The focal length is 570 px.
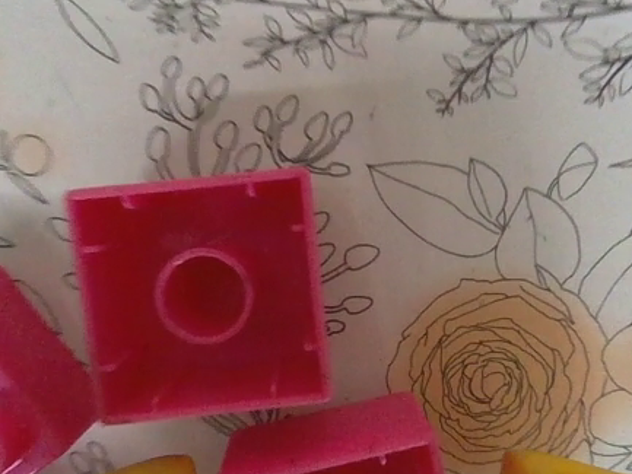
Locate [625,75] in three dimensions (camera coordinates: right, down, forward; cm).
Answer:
(5.3, -2.8, 9.7)

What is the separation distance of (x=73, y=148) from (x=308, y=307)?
4.9 centimetres

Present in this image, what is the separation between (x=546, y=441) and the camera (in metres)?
0.101

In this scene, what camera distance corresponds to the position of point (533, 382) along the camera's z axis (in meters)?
0.100

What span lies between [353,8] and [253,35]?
17 millimetres

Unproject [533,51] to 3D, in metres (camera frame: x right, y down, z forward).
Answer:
(0.037, -0.032, 0.097)

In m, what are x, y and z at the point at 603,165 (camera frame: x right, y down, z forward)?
(0.050, -0.013, 0.098)

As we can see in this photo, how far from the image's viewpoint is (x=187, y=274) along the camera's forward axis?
0.266 ft

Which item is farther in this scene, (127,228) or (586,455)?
(586,455)

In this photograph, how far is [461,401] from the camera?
0.329 ft

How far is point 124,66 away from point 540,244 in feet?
0.252

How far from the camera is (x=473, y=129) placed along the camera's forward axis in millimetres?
97

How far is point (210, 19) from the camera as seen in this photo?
9.6 cm

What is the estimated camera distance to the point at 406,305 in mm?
99

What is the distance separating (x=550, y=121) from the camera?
0.097 m

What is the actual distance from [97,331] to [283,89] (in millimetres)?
49

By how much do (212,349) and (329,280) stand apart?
0.081 ft

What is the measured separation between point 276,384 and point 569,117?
0.067 meters

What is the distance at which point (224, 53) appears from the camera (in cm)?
9.6
